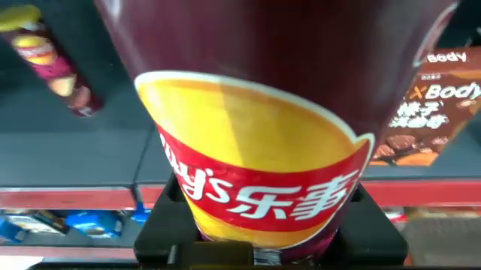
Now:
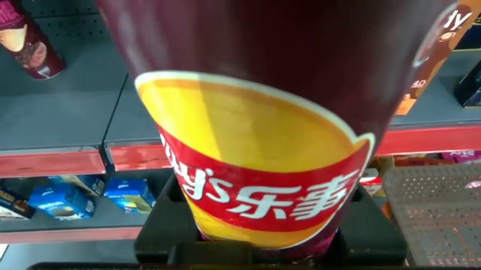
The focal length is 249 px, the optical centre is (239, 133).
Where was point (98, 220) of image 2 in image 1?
[126, 240]
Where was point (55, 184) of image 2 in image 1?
hidden
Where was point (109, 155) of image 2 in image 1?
[139, 194]
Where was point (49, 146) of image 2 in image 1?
[87, 184]
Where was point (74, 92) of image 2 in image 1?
[109, 131]
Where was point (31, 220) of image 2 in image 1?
[67, 236]
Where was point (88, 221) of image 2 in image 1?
[116, 241]
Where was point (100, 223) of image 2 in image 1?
[127, 244]
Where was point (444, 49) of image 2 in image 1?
[465, 113]
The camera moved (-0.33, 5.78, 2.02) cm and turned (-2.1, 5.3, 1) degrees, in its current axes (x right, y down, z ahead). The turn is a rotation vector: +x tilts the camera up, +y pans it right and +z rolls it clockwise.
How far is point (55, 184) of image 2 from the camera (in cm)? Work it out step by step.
Match in image 1: hidden, so can't triangulate
Estimated depth ~ 66.8 cm
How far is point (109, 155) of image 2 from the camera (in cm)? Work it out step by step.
Match in image 1: (139, 194)
Lens distortion: small
Without the rotation = (139, 194) rotated by (2.1, -5.3, -1) degrees = (113, 189)
Parallax in y = 189 - 155 = 34 px
Pixels from centre = 189 - 133 = 56 px
Depth = (focal length * move down - pixels from centre * move ahead) / parallax = (249 * 5.78 - 56 * 2.02) / 34 = (1439.22 - 113.12) / 34 = 1326.1 / 34 = 39.0 cm
